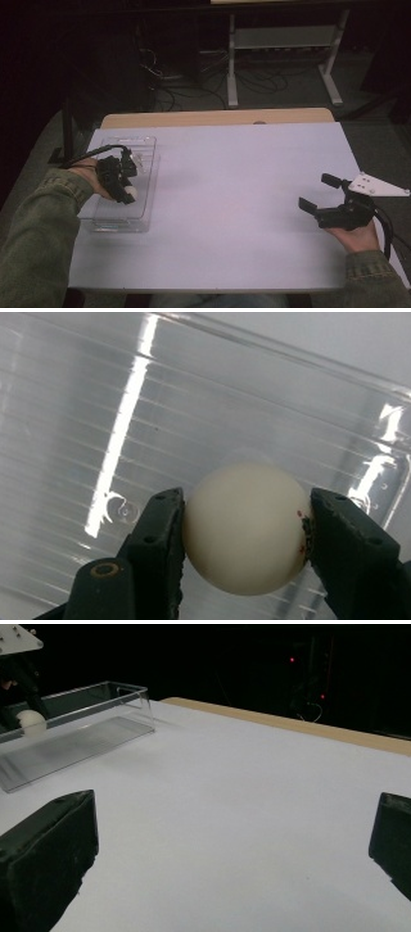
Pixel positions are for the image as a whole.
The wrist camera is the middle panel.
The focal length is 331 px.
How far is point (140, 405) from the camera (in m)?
0.167
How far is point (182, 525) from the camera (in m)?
0.088
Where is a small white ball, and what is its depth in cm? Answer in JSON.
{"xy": [246, 529], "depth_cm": 7.7}
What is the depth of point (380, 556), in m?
0.062
